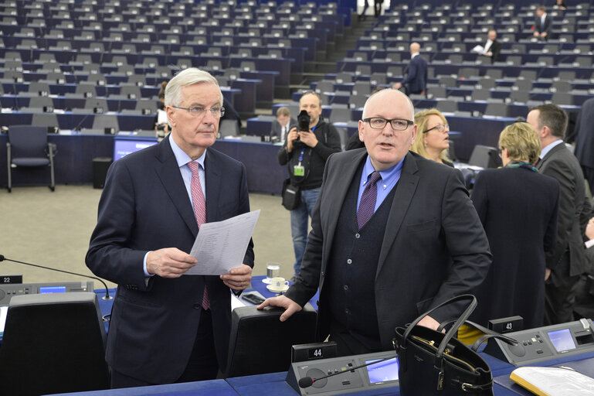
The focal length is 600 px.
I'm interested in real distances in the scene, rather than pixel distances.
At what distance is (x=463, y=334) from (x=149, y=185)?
1.48 m

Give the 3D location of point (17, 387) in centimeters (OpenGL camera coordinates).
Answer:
(-92, -62, -197)

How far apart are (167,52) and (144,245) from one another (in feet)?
44.4

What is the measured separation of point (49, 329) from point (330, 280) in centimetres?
92

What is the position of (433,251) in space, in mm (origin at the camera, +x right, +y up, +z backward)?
(406, -159, -1779)

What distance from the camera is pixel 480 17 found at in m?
17.0

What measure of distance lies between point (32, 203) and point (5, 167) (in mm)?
959

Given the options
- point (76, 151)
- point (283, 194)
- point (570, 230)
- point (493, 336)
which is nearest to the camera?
point (493, 336)

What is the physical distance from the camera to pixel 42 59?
13.8m

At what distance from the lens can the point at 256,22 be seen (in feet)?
56.7

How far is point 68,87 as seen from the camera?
11.5m

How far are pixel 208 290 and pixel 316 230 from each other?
407mm

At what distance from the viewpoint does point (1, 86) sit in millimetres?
10828

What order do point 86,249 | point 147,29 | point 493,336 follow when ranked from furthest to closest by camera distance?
point 147,29, point 86,249, point 493,336

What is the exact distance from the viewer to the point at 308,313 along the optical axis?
1.87 m

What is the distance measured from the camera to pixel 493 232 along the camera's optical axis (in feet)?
10.1

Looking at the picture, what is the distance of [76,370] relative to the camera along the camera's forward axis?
201cm

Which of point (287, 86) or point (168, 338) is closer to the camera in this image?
point (168, 338)

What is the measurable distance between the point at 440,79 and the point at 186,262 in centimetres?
1081

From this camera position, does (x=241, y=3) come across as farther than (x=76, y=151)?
Yes

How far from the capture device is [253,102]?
12.1m

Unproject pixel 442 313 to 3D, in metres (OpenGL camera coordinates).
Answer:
(0.41, -0.32, -1.66)

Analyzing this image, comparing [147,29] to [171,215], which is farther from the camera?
[147,29]
